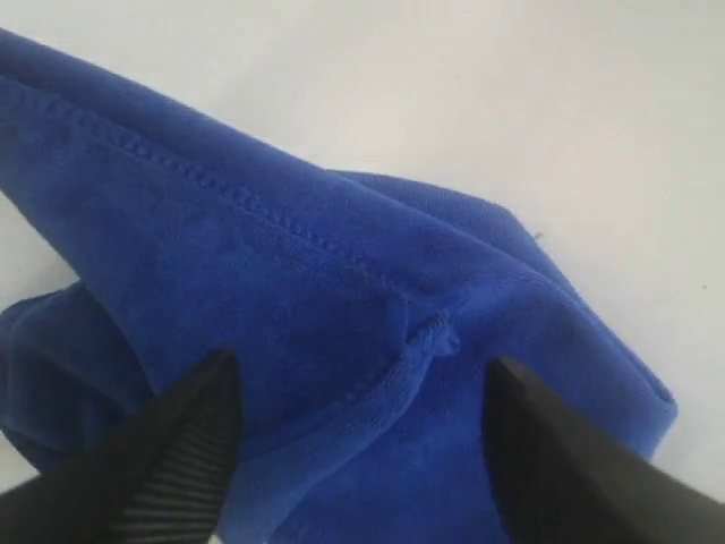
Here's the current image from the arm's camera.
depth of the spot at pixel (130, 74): 31.4 cm
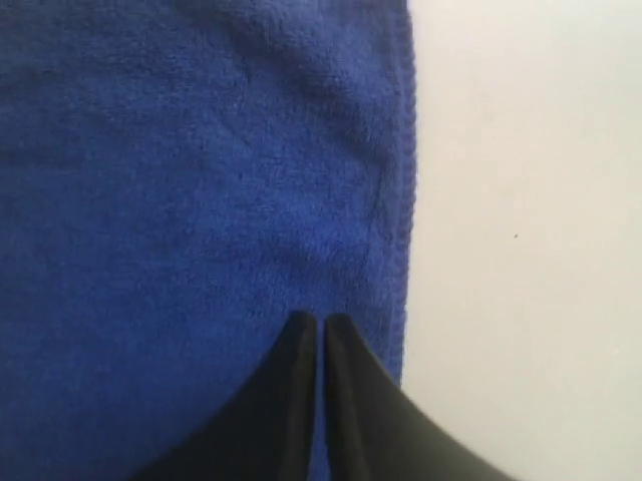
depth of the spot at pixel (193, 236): 16.3 cm
